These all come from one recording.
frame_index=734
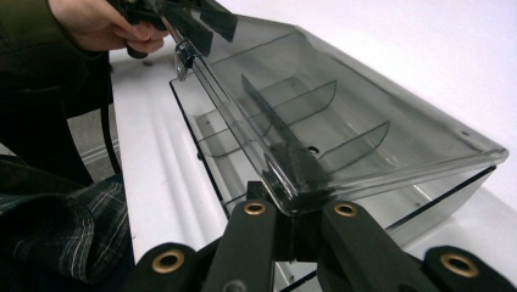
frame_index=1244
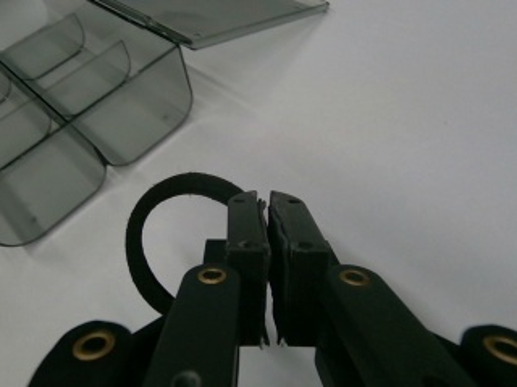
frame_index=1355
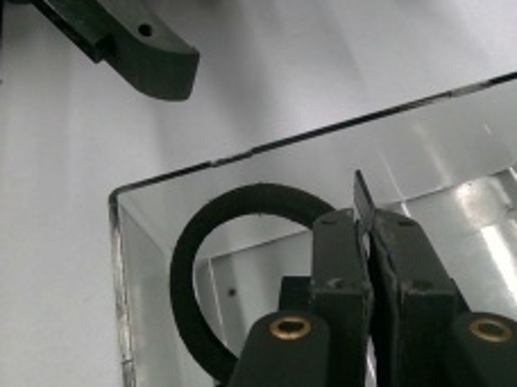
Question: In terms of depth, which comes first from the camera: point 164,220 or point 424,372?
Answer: Point 424,372.

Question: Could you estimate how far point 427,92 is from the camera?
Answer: 17.9 centimeters.

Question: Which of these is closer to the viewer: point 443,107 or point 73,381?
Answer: Point 443,107.

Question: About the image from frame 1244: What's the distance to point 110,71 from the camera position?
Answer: 21.0 centimeters.

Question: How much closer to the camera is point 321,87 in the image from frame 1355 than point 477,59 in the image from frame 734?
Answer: 5.0 centimeters.

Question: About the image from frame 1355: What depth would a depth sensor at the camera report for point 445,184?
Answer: 15.4 centimeters.

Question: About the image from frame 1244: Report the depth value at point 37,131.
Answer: 20.0 centimeters.

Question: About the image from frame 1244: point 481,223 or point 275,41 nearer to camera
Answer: Point 481,223.

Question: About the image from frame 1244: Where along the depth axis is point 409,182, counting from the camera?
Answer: 16.4 centimeters.

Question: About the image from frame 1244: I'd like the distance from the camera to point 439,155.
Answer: 17.0 centimeters.

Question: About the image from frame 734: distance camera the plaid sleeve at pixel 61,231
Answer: 25.8 centimeters.

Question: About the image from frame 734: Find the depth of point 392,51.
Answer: 27.0 centimeters.

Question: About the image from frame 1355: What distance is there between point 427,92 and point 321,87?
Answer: 4.0 centimeters.

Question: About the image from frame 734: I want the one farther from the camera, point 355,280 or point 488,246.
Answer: Point 488,246.

